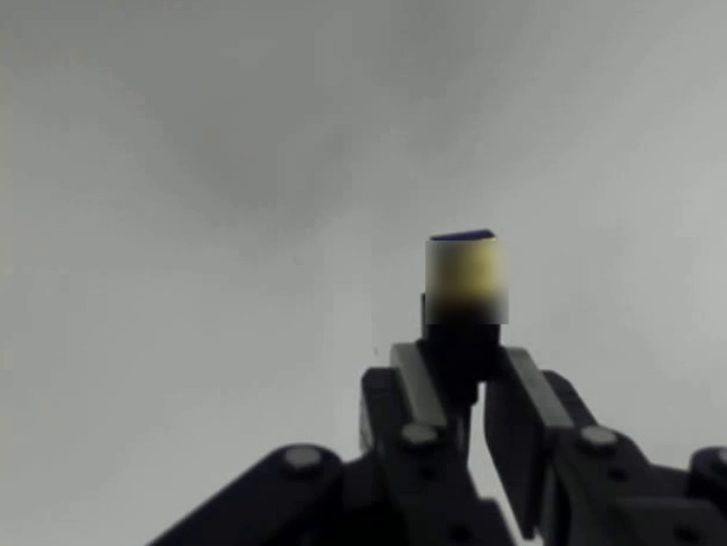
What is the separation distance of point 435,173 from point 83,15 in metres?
0.087

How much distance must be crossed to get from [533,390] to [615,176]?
0.076 metres

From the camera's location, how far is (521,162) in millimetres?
196

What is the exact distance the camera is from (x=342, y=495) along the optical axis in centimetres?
11.9

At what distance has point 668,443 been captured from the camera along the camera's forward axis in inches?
9.48

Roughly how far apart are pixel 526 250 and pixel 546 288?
0.51 inches

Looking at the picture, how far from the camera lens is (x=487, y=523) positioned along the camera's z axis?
0.330ft

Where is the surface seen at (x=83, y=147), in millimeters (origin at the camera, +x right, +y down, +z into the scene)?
(-66, -29, 187)

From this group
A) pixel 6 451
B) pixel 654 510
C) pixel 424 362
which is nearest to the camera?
pixel 654 510

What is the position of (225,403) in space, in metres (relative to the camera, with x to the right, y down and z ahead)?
(-0.039, 0.037, 0.224)

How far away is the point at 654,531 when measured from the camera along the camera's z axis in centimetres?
9.8

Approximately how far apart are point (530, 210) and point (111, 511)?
0.153 meters

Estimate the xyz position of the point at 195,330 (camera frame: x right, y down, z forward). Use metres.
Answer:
(-0.045, 0.016, 0.212)

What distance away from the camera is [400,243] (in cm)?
20.4

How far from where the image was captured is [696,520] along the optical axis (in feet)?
0.330

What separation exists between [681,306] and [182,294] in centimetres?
13.1

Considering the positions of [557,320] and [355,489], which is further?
[557,320]

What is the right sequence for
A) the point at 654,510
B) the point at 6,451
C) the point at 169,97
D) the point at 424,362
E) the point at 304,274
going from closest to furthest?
the point at 654,510 < the point at 424,362 < the point at 169,97 < the point at 304,274 < the point at 6,451

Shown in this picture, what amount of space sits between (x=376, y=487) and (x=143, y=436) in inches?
5.04

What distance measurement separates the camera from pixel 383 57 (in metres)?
0.182

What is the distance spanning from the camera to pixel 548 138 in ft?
0.636

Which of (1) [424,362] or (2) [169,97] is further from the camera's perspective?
(2) [169,97]

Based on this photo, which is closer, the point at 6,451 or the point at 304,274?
the point at 304,274
